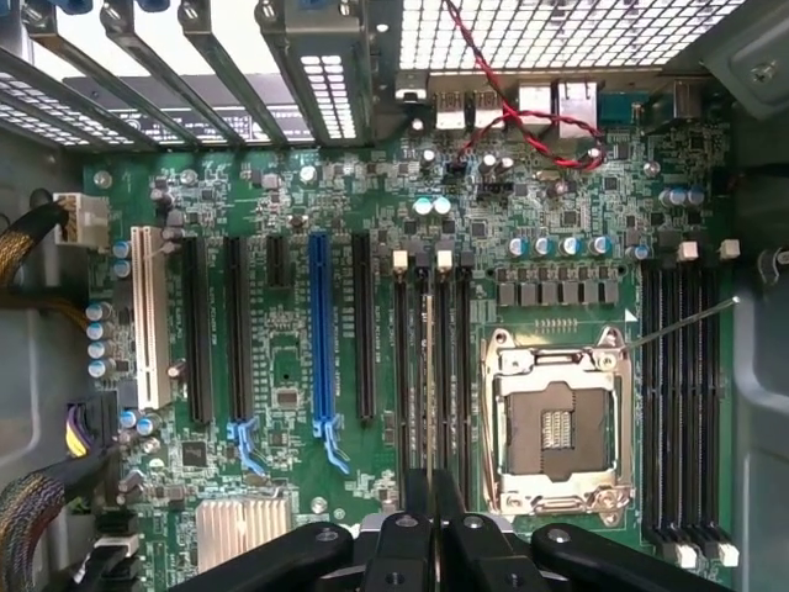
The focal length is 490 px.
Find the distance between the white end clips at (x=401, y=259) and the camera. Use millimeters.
Looking through the camera, the white end clips at (x=401, y=259) is about 223 mm away.
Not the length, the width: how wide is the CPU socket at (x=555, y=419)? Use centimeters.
The CPU socket at (x=555, y=419) is approximately 7.5 cm in width.
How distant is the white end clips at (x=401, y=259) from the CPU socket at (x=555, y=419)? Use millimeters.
The distance of the CPU socket at (x=555, y=419) from the white end clips at (x=401, y=259) is about 113 mm.
